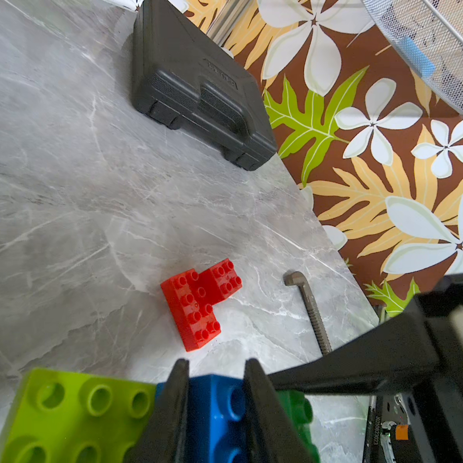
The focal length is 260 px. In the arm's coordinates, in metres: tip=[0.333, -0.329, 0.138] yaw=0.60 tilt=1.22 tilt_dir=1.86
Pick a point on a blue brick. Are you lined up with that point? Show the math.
Blue brick: at (217, 413)
Spot straight below the gripper: (215, 376)
Gap right in the image ≈ -0.006 m
Gap up in the image ≈ -0.012 m
Image right, in the arm's axes = (cos(yaw), sin(yaw)) = (cos(0.60), sin(0.60)) = (0.825, 0.565)
Image up, in the arm's axes = (-sin(yaw), cos(yaw)) = (-0.565, 0.825)
Move = gap right × image right + gap up × image up = -0.006 × (0.825, 0.565) + (-0.012) × (-0.565, 0.825) = (0.002, -0.013) m
Target = tip + move = (0.333, -0.329) + (0.002, -0.013) = (0.335, -0.342) m
Distance to move = √(0.002² + (-0.013)²) = 0.013 m
Lined up (within 0.02 m)? 0.013 < 0.02, so yes
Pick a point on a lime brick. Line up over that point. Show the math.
Lime brick: at (71, 409)
Spot straight below the gripper: (215, 376)
Gap right in the image ≈ -0.042 m
Gap up in the image ≈ -0.010 m
Image right, in the arm's axes = (cos(yaw), sin(yaw)) = (cos(0.60), sin(0.60)) = (0.825, 0.565)
Image up, in the arm's axes = (-sin(yaw), cos(yaw)) = (-0.565, 0.825)
Move = gap right × image right + gap up × image up = -0.042 × (0.825, 0.565) + (-0.010) × (-0.565, 0.825) = (-0.029, -0.032) m
Target = tip + move = (0.333, -0.329) + (-0.029, -0.032) = (0.304, -0.361) m
Distance to move = √((-0.029)² + (-0.032)²) = 0.043 m
Lined up already (within 0.02 m)? 0.043 ≥ 0.02, so no
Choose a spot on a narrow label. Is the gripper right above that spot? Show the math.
Narrow label: at (375, 430)
Spot straight below the gripper: (215, 376)
Gap right in the image ≈ 0.400 m
Gap up in the image ≈ -0.013 m
Image right, in the arm's axes = (cos(yaw), sin(yaw)) = (cos(0.60), sin(0.60)) = (0.825, 0.565)
Image up, in the arm's axes = (-sin(yaw), cos(yaw)) = (-0.565, 0.825)
Move = gap right × image right + gap up × image up = 0.400 × (0.825, 0.565) + (-0.013) × (-0.565, 0.825) = (0.337, 0.215) m
Target = tip + move = (0.333, -0.329) + (0.337, 0.215) = (0.670, -0.114) m
Distance to move = √(0.337² + 0.215²) = 0.400 m
Lined up (within 0.02 m)? 0.400 ≥ 0.02, so no
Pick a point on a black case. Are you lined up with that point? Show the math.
Black case: at (195, 92)
Spot straight below the gripper: (215, 376)
Gap right in the image ≈ 0.019 m (as if seen from straight overhead; perspective puts the point's pixel left of the landing spot)
Gap up in the image ≈ 0.303 m
Image right, in the arm's axes = (cos(yaw), sin(yaw)) = (cos(0.60), sin(0.60)) = (0.825, 0.565)
Image up, in the arm's axes = (-sin(yaw), cos(yaw)) = (-0.565, 0.825)
Move = gap right × image right + gap up × image up = 0.019 × (0.825, 0.565) + 0.303 × (-0.565, 0.825) = (-0.156, 0.261) m
Target = tip + move = (0.333, -0.329) + (-0.156, 0.261) = (0.177, -0.068) m
Distance to move = √((-0.156)² + 0.261²) = 0.304 m
Lined up (within 0.02 m)? 0.304 ≥ 0.02, so no
